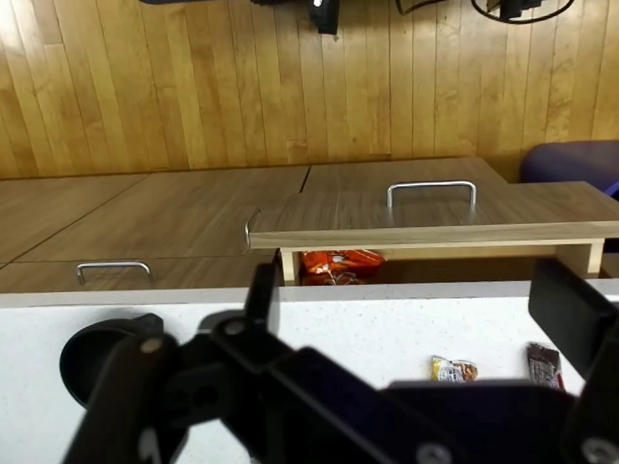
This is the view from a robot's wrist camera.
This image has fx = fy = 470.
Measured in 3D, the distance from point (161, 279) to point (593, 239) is 0.55 m.
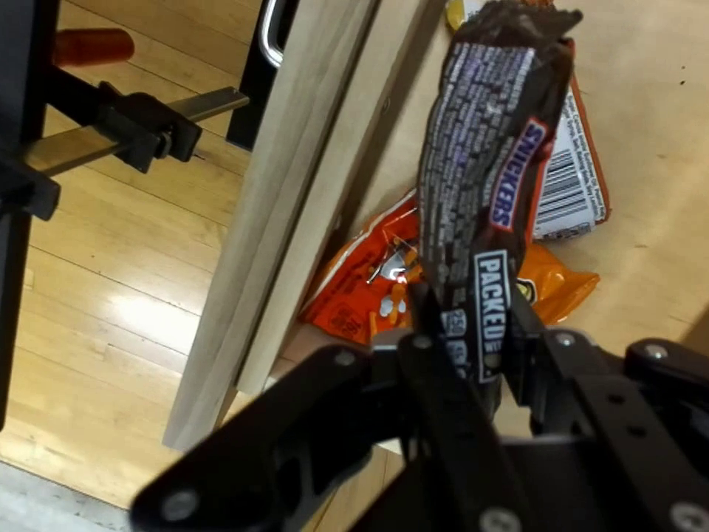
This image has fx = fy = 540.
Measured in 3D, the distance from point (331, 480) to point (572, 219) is 0.19 m.
